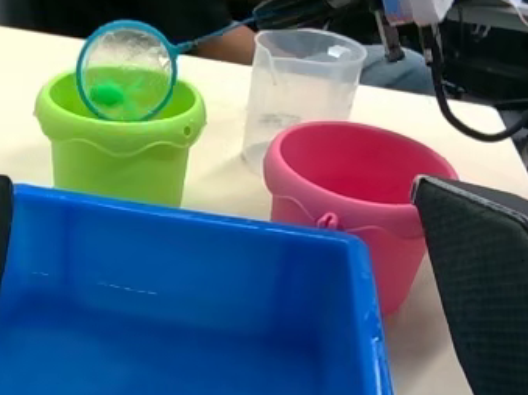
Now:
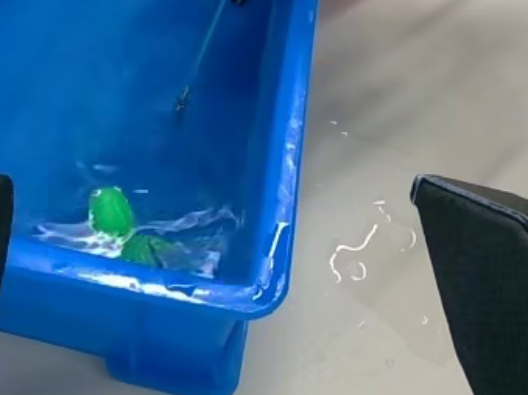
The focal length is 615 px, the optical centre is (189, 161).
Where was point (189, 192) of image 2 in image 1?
out of view
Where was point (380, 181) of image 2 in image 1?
out of view
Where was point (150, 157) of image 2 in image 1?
out of view
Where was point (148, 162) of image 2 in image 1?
out of view
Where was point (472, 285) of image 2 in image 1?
on the gripper
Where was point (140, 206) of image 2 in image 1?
out of view
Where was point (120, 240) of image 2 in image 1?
out of view
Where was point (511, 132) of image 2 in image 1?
out of view
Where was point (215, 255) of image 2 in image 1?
out of view
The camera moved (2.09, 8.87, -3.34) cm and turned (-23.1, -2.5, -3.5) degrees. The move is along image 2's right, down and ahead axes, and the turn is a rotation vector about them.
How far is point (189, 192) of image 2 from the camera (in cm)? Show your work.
Same point in image 1: out of view, so can't triangulate
Depth by eye ≈ 25.9 cm
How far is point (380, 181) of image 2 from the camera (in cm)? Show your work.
Same point in image 1: out of view, so can't triangulate
Depth by eye ≈ 28.9 cm
